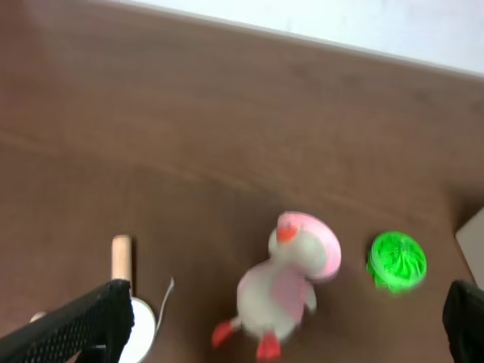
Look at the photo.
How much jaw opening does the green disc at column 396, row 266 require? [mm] Roughly 51mm
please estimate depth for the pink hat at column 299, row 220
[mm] Roughly 283mm
